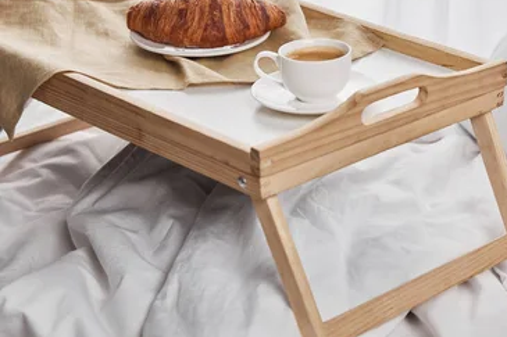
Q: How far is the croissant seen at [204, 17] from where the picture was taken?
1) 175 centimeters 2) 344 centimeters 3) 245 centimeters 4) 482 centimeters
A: 1) 175 centimeters
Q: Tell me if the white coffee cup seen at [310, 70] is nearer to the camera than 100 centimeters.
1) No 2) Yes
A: 1) No
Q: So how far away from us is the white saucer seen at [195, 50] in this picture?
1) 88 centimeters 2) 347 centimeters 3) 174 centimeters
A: 3) 174 centimeters
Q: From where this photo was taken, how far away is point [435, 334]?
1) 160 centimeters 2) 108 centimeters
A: 1) 160 centimeters
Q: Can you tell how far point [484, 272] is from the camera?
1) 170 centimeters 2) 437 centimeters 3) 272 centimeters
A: 1) 170 centimeters
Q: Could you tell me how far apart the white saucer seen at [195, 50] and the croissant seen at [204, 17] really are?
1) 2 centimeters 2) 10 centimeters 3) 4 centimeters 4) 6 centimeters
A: 3) 4 centimeters
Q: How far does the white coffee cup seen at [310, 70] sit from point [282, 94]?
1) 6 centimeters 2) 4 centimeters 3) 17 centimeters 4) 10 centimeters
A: 1) 6 centimeters
